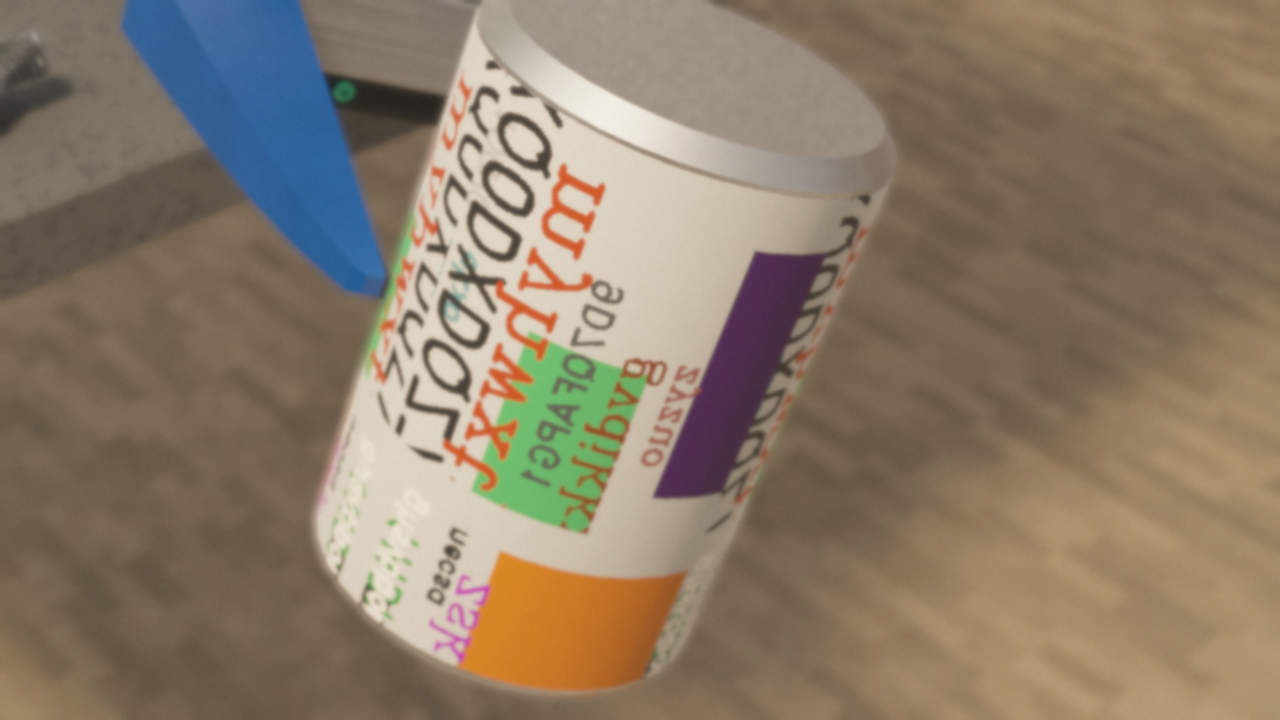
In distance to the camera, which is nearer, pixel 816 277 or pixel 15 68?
pixel 816 277

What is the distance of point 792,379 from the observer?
1.067 ft

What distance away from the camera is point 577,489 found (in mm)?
315

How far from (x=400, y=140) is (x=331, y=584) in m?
0.740

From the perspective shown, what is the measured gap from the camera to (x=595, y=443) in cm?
31.1

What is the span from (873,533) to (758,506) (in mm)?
106

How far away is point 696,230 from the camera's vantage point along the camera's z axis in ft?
0.962

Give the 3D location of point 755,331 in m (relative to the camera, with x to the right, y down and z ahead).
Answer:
(0.018, -0.005, 0.308)

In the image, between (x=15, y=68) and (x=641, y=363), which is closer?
(x=641, y=363)

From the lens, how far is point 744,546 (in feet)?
5.530

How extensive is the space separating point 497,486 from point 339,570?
42 millimetres

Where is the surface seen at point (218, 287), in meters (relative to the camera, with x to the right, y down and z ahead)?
(-0.436, -0.075, 1.997)

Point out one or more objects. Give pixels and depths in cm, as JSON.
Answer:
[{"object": "can", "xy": [595, 335], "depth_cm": 30.2}]

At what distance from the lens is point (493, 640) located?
1.081 ft

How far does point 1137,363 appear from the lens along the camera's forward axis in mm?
1900

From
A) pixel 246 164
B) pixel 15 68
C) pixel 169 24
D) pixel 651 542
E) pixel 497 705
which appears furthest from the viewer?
pixel 497 705

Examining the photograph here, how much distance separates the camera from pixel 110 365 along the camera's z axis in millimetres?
1890

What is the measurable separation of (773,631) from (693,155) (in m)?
1.343
